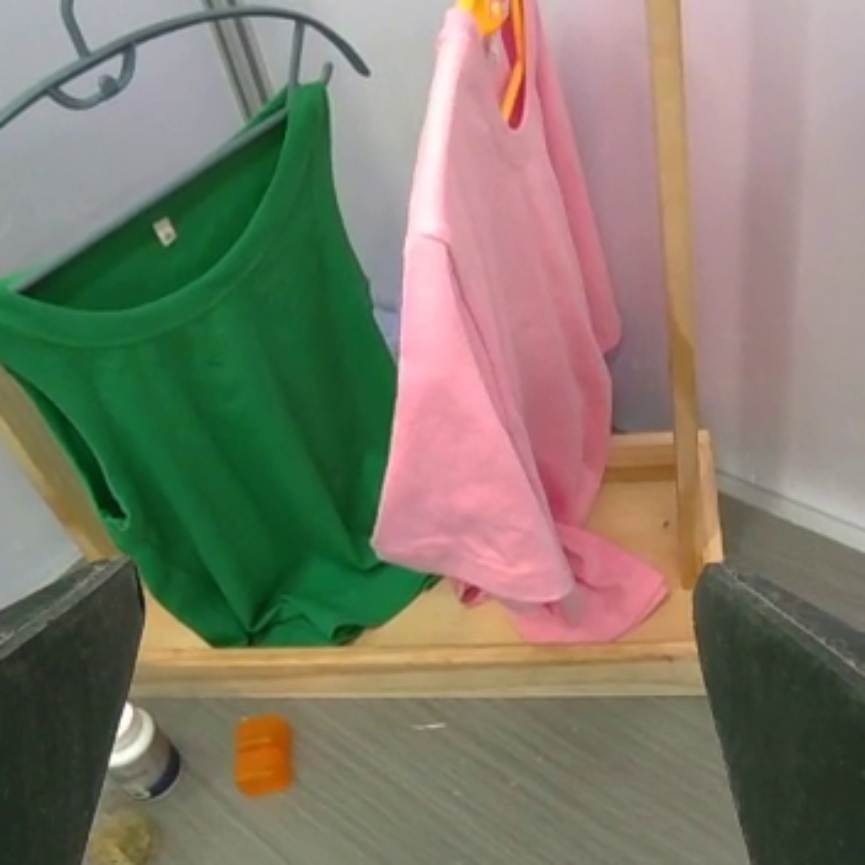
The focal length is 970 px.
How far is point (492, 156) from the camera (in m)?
0.512
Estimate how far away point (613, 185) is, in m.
0.776
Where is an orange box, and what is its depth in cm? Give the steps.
Pixel: (264, 740)
Edge pixels: (265, 716), (265, 794)
Apparent size = 794 - 716 = 78 px
True size ≈ 6.0 cm
Distance from the camera = focal length · true size / apparent size = 970 · 6.0 / 78 = 74.6 cm
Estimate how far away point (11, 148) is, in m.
0.839
